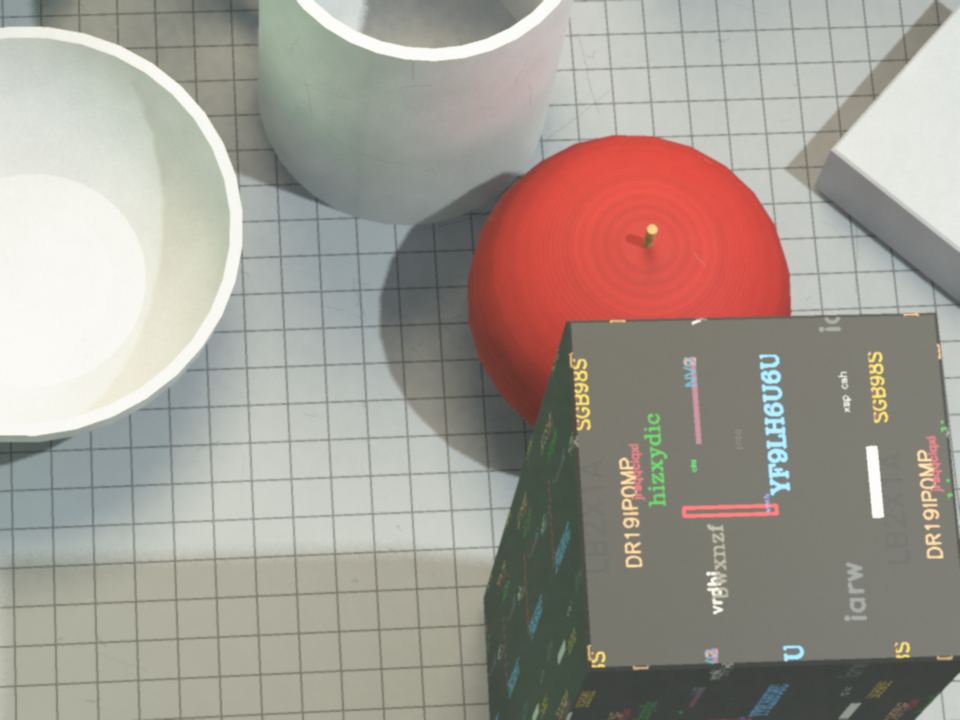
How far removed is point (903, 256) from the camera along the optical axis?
0.87m

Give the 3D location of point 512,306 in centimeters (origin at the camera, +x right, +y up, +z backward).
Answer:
(0.8, 1.3, -78.9)

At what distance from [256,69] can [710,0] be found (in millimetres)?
129

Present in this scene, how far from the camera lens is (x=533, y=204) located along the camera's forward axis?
0.79 metres

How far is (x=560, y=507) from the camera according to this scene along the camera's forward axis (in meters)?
0.64

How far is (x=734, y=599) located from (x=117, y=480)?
0.880ft

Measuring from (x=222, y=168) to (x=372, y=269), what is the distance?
0.198 ft

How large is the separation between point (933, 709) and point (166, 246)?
0.775 ft

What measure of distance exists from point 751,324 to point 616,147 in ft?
0.61

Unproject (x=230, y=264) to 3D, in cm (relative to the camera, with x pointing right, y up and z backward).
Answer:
(-6.4, 2.4, -80.7)

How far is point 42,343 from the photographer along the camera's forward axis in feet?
2.75

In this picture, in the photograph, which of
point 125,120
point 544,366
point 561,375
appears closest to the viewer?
point 561,375

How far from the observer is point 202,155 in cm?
82.7

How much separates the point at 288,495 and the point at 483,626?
62 millimetres

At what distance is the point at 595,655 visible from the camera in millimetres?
600

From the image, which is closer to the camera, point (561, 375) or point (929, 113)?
point (561, 375)

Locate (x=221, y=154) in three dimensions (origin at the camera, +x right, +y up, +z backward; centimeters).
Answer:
(-6.7, 5.3, -81.6)

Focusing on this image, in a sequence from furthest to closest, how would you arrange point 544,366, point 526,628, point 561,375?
point 544,366 > point 526,628 > point 561,375

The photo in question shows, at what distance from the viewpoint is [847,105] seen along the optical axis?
2.893ft

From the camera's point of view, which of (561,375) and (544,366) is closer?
(561,375)

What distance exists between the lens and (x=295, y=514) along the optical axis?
0.83 meters

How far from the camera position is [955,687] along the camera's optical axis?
2.724ft
